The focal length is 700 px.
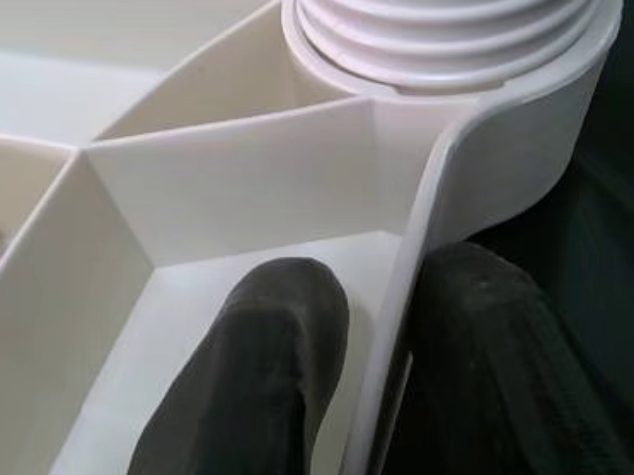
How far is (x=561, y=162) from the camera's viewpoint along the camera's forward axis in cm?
13.8

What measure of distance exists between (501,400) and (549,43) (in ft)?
0.216

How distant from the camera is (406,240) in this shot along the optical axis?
9.3cm

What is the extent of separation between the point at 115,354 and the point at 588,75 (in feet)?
0.343

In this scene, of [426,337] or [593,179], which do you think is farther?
[593,179]

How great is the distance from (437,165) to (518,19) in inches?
1.00

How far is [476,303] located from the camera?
77mm

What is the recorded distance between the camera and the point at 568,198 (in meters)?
0.132

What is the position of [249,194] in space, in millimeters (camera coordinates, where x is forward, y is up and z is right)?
(132, 8, -13)

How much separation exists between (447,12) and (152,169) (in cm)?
6.2

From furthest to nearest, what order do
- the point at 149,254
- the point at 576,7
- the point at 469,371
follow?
the point at 149,254, the point at 576,7, the point at 469,371

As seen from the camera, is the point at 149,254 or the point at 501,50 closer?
the point at 501,50

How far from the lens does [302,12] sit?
0.374 ft

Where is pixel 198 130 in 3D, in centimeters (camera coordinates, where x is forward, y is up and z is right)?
(12.1, 1.9, -2.1)

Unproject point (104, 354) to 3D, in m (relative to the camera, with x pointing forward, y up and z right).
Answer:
(0.142, -0.024, -0.044)

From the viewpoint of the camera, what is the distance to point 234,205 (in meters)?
0.135

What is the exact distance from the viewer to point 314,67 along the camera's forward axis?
0.387 ft

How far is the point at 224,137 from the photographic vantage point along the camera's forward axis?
12.1cm

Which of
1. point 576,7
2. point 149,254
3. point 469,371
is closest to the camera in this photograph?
point 469,371

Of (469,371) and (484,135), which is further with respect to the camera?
(484,135)

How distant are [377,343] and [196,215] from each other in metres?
0.073

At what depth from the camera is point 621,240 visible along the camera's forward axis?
127mm

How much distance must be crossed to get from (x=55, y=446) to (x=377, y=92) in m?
0.089
